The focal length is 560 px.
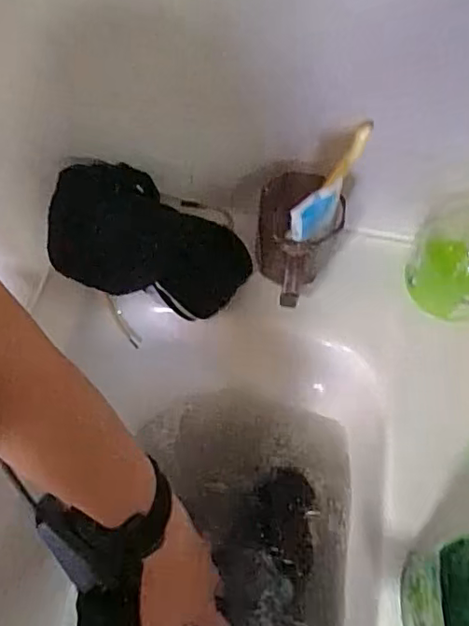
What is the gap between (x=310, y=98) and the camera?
46.6 cm

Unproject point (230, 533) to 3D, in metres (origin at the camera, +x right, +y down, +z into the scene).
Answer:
(-0.007, 0.197, 0.564)

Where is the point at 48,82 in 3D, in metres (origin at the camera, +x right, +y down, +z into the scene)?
(-0.175, -0.218, 0.482)

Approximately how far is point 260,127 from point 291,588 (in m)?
0.411

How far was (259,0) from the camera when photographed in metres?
0.371

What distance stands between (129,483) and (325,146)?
1.081 ft

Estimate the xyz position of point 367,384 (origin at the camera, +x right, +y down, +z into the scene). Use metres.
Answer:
(0.127, 0.063, 0.577)

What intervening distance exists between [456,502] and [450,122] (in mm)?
326

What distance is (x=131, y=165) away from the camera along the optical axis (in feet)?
1.843

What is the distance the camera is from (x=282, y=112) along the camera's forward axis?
19.08 inches

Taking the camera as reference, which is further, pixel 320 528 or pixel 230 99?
pixel 320 528

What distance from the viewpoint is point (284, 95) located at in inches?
18.39

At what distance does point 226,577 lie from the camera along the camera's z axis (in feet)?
1.794

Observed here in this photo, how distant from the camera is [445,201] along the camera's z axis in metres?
0.530

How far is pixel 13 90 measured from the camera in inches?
19.36

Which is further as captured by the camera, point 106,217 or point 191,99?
point 106,217

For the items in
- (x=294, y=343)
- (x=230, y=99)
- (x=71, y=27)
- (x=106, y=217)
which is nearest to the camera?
(x=71, y=27)

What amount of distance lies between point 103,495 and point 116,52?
0.346 meters

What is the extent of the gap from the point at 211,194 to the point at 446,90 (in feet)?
0.816

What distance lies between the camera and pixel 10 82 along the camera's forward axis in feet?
1.591

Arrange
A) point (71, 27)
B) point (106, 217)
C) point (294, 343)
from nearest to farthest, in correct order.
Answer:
1. point (71, 27)
2. point (106, 217)
3. point (294, 343)

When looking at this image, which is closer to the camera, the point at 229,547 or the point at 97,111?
the point at 97,111

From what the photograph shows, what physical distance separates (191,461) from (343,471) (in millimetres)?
146
